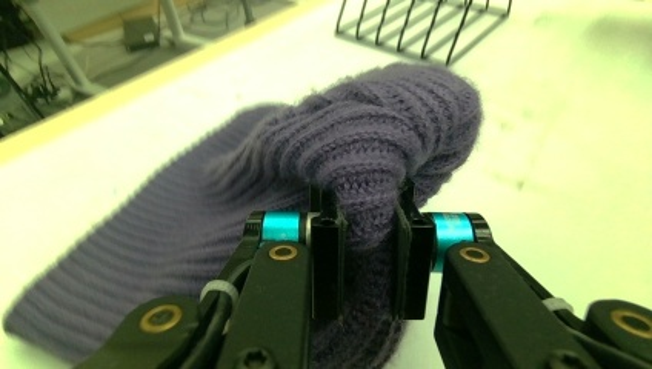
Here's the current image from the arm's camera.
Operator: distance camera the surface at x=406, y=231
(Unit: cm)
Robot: 8.0 centimetres
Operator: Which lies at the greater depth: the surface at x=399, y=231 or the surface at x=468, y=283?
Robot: the surface at x=399, y=231
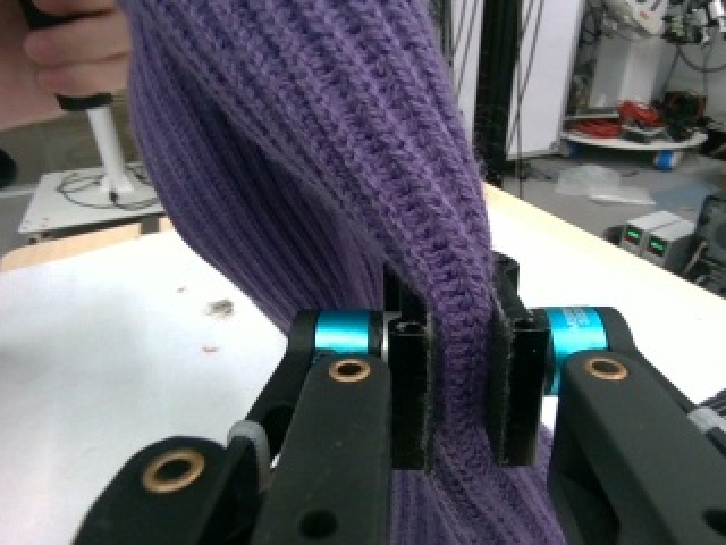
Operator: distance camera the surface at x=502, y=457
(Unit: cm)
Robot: 8.8 centimetres
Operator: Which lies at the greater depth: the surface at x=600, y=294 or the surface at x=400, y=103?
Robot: the surface at x=600, y=294
